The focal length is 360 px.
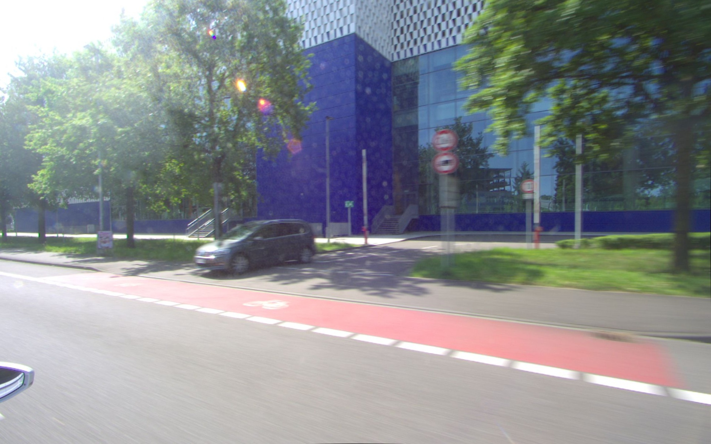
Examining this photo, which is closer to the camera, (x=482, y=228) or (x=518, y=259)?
(x=518, y=259)

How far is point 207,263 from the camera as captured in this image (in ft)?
38.0

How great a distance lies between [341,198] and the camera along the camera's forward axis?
32.6m

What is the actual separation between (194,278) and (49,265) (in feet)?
30.0

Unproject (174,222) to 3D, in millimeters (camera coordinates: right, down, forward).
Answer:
(-23253, -714, 46493)

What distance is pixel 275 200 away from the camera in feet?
122

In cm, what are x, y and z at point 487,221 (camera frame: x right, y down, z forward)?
(1180, -66, 3265)

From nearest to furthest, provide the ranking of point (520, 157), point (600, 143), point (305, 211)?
1. point (600, 143)
2. point (520, 157)
3. point (305, 211)

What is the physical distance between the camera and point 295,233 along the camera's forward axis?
1328 cm

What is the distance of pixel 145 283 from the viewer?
10443 millimetres

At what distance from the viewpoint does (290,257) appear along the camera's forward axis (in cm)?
1307

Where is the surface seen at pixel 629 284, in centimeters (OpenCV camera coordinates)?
(586, 115, 778)

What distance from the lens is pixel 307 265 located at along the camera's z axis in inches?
511

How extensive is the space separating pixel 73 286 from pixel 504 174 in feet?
101

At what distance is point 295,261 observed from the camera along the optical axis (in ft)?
48.3

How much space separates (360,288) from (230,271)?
17.6ft

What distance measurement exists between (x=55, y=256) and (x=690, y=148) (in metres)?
26.1

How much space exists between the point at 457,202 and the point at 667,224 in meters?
24.6

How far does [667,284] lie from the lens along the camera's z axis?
292 inches

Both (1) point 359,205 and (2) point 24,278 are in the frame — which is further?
(1) point 359,205

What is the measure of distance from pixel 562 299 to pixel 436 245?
15.7 metres

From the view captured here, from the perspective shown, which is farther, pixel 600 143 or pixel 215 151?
pixel 215 151

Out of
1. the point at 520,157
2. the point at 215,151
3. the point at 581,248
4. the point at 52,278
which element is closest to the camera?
the point at 52,278
